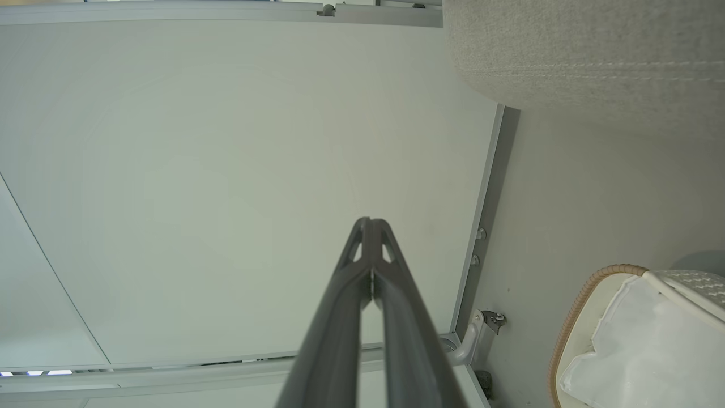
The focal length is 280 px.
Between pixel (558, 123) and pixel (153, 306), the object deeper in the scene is pixel (153, 306).
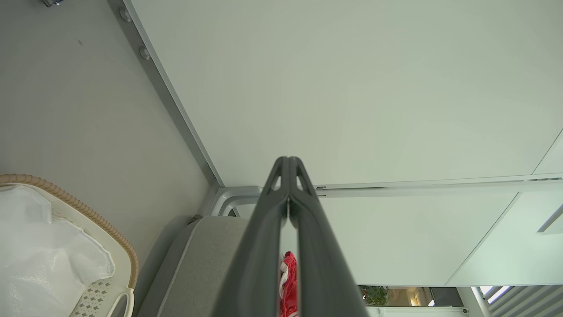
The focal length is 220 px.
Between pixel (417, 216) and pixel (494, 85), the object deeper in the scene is pixel (417, 216).
